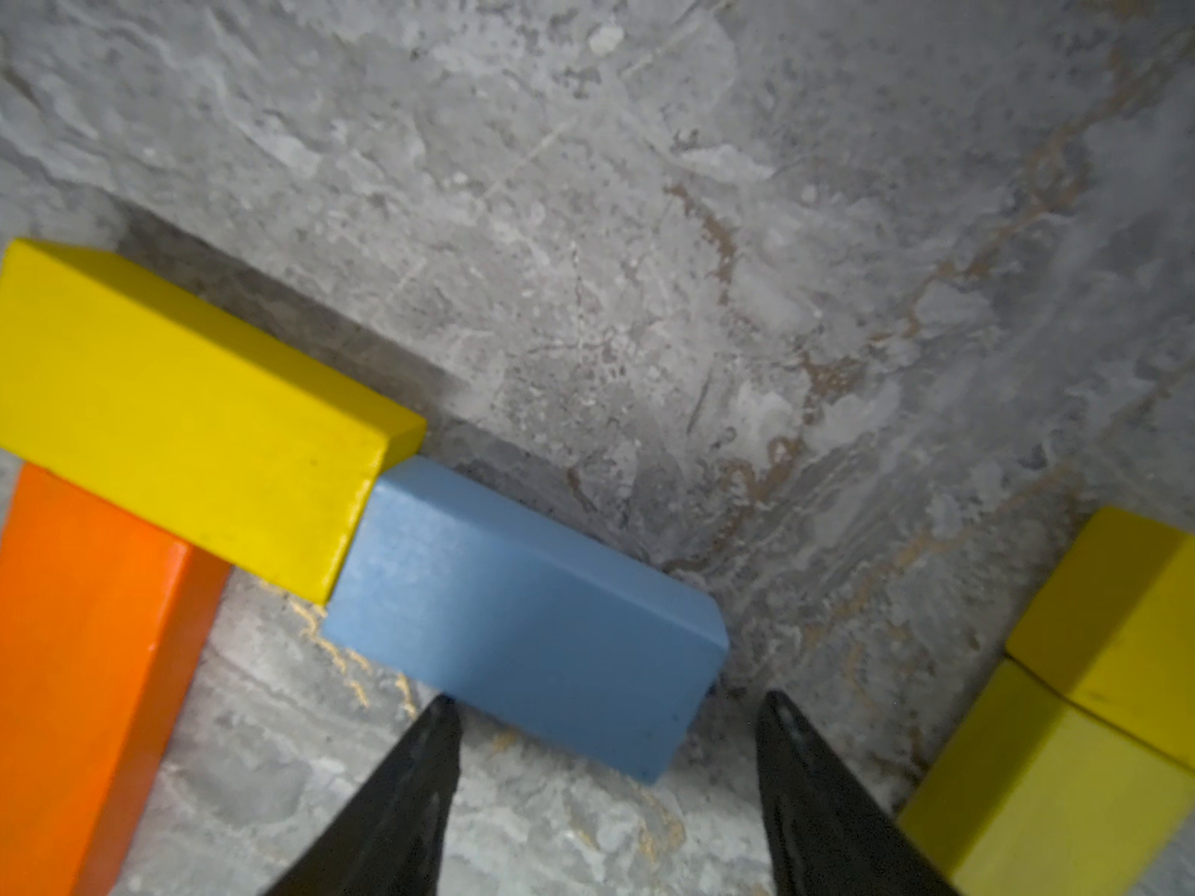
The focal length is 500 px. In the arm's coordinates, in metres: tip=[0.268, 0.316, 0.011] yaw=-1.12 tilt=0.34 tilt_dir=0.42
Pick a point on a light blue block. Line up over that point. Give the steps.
Light blue block: at (532, 621)
Spot straight below the gripper: (616, 725)
Error right in the image ≈ -0.013 m
Error up in the image ≈ 0.025 m
Image right, in the arm's axes = (cos(yaw), sin(yaw)) = (cos(-1.12), sin(-1.12)) = (0.436, -0.900)
Image up, in the arm's axes = (-sin(yaw), cos(yaw)) = (0.900, 0.436)
Move = error right * image right + error up * image up = -0.013 * (0.436, -0.900) + 0.025 * (0.900, 0.436) = (0.017, 0.023) m
New position = tip + move = (0.268, 0.316) + (0.017, 0.023) = (0.285, 0.339) m
Distance to move = sqrt(0.017^2 + 0.023^2) = 0.029 m
Lined up to begin with (within 0.02 m)? 0.029 >= 0.02, so no
